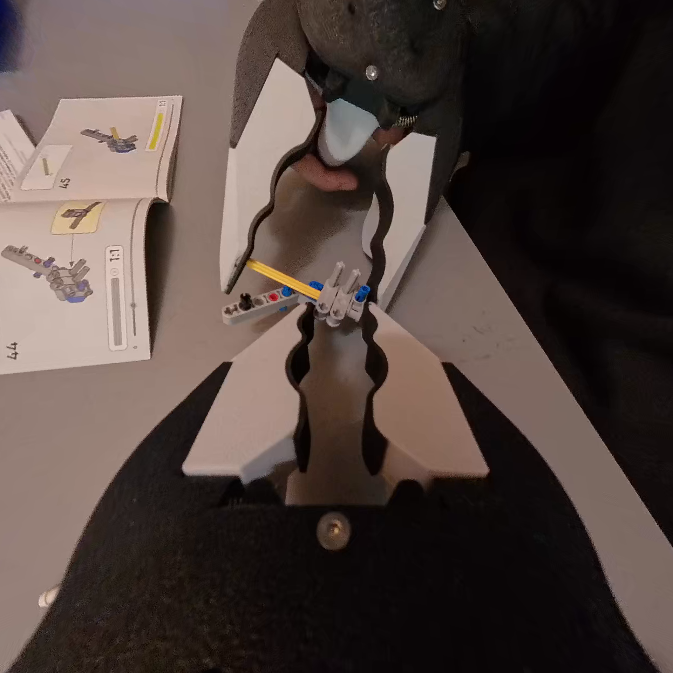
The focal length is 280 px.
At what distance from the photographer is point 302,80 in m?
0.122

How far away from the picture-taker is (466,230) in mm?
234

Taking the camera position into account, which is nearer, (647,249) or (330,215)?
(647,249)

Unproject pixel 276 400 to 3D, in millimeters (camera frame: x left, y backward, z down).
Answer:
(17, -81, 18)

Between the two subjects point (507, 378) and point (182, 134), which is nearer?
point (507, 378)

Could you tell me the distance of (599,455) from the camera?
6.12 inches

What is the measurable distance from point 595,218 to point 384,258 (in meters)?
0.148

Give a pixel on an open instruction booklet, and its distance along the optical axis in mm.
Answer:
(73, 273), 166 mm

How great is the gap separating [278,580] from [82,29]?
52.2 centimetres

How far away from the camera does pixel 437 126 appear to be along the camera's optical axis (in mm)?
138

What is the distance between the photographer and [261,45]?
11.6cm

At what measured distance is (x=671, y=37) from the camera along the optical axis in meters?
0.156

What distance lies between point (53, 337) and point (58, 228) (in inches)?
2.61

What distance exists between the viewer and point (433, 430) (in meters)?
0.073

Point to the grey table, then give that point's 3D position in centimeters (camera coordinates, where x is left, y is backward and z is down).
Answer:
(109, 455), at (11.7, -14.6, 6.1)

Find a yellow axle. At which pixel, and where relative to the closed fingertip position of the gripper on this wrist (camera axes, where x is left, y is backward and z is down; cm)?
(280,278), offset (2.9, 0.9, -1.5)

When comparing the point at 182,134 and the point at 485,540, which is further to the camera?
the point at 182,134

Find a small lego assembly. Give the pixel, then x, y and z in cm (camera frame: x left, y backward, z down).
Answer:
(337, 298), at (0.0, -14.3, -1.9)

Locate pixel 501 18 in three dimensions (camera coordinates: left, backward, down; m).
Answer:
(-0.111, -0.190, -0.214)

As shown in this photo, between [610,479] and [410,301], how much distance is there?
0.144m

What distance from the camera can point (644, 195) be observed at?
158 mm
